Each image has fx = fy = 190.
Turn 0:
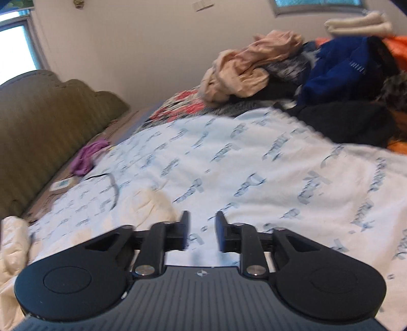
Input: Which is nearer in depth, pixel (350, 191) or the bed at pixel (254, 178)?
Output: pixel (350, 191)
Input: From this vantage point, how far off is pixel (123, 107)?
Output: ~182.5 cm
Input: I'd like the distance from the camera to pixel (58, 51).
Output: ~105.1 cm
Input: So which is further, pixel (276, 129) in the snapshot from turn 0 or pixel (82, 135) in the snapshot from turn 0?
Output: pixel (82, 135) in the snapshot from turn 0
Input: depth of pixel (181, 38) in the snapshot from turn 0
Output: ~142.1 cm
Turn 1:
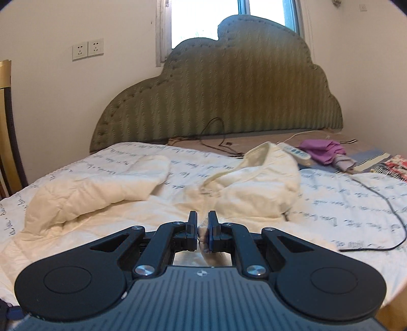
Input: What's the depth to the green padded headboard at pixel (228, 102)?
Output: ~101.1 cm
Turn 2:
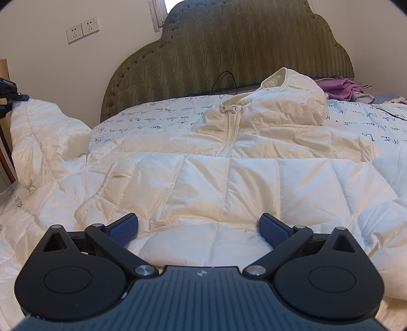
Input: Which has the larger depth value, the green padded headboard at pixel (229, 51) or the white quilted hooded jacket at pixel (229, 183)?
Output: the green padded headboard
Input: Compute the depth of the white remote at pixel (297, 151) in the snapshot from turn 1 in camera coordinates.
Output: ~74.3 cm
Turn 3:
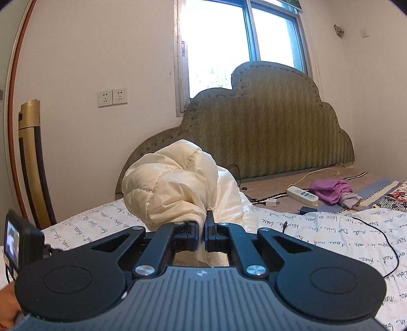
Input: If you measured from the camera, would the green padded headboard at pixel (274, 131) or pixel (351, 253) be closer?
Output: pixel (351, 253)
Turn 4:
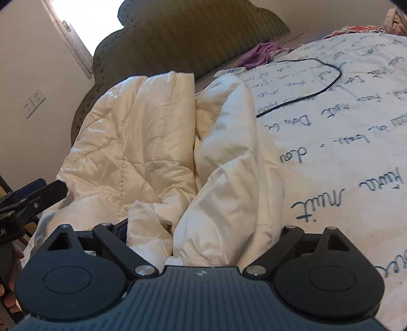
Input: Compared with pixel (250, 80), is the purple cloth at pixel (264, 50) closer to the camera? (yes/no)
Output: no
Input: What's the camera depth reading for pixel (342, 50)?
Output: ~27.0 cm
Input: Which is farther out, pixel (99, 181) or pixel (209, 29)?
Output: pixel (209, 29)
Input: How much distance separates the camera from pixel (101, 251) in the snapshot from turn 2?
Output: ~6.7 cm
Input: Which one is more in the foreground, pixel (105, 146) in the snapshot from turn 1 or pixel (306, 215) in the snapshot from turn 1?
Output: pixel (306, 215) in the snapshot from turn 1
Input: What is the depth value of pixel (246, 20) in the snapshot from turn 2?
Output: ~80.0 cm
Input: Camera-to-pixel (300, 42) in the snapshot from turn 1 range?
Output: ~104.4 cm
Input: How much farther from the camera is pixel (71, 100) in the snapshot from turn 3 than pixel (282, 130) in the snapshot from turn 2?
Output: 64.2 cm
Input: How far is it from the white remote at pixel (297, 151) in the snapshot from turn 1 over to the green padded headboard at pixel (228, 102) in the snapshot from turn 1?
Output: ~47.7 cm
